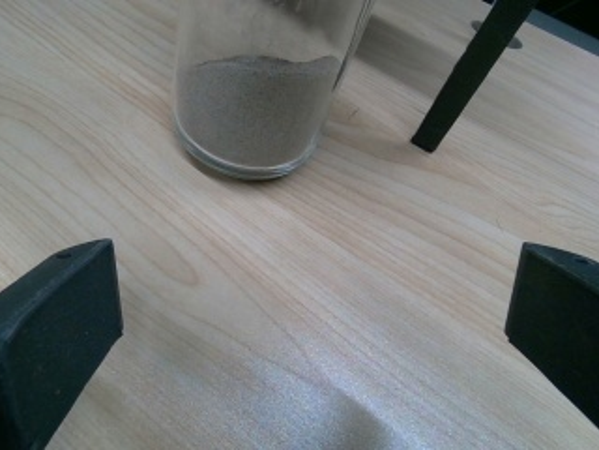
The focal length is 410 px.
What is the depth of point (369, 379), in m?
0.114
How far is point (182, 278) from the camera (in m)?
0.120
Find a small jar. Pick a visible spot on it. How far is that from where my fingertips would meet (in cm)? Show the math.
Where the fingertips would meet: at (308, 248), depth ~ 11.2 cm
Small jar: at (259, 104), depth ~ 12.5 cm
Forward = object depth - fingertip depth = 12.5 - 11.2 = 1.3 cm
Right of the fingertips ~ -1.4 cm
Down from the fingertips ~ -4.4 cm
Straight-line distance = sqrt(forward**2 + right**2 + down**2) = sqrt(1.3**2 + (-1.4)**2 + (-4.4)**2) = 4.8 cm
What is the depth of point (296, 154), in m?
0.148
